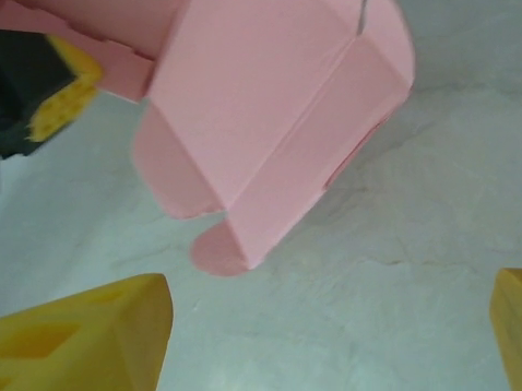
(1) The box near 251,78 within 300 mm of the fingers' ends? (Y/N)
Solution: Y.
